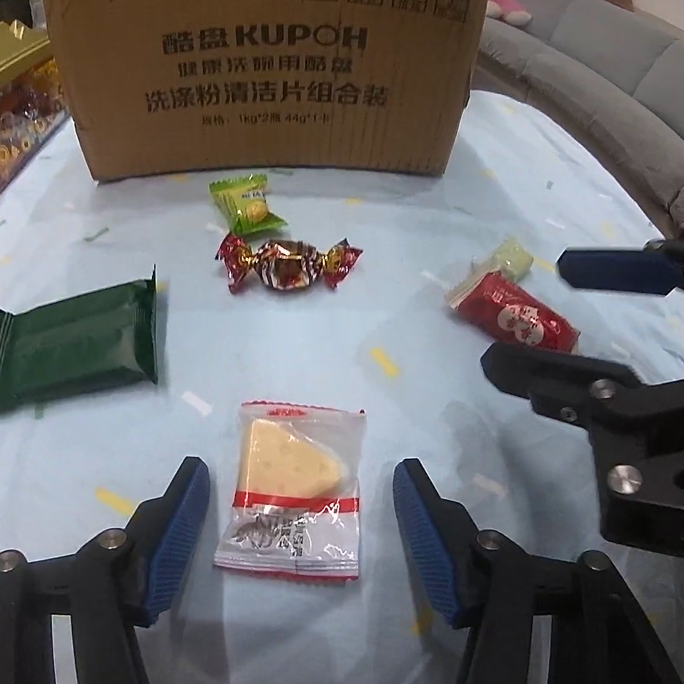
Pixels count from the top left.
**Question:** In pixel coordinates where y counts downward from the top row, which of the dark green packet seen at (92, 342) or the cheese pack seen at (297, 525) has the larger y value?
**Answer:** the cheese pack

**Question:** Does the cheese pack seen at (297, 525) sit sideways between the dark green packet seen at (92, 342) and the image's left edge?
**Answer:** no

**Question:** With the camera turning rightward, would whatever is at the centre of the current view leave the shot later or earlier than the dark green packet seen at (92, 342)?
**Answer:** later

